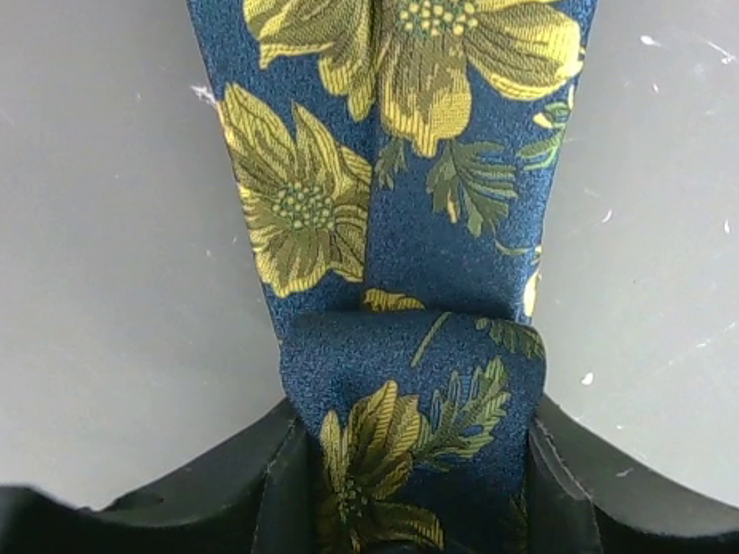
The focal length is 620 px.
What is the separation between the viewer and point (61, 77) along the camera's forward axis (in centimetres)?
11.0

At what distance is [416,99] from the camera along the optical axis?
98 millimetres

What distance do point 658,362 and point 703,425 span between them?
0.029 metres

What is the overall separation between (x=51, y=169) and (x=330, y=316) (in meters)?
0.059

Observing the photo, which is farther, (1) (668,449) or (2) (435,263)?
(1) (668,449)

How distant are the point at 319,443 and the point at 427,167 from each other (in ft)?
0.163

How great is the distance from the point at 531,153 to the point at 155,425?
4.48 inches

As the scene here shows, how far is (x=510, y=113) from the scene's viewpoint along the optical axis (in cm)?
9.7

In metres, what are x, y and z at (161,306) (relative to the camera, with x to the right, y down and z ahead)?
(-0.045, 0.006, 0.137)

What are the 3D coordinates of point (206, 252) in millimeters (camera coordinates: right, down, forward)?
(-33, -5, 129)

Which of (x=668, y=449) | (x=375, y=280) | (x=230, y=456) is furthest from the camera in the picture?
(x=668, y=449)

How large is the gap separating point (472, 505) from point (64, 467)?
11.6cm

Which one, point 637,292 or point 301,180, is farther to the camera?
point 637,292

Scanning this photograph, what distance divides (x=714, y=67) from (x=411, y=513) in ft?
0.314

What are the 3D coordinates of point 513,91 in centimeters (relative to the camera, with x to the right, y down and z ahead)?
(2.2, -2.9, 9.6)

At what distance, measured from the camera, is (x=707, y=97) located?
4.30 inches

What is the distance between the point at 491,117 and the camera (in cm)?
9.8

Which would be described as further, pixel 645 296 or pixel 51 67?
pixel 645 296

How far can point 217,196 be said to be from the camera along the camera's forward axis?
122 mm

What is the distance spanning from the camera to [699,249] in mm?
127

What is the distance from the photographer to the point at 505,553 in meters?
0.106

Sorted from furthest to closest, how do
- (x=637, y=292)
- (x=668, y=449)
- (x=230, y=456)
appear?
(x=668, y=449)
(x=637, y=292)
(x=230, y=456)

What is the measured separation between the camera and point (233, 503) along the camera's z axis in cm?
7.0
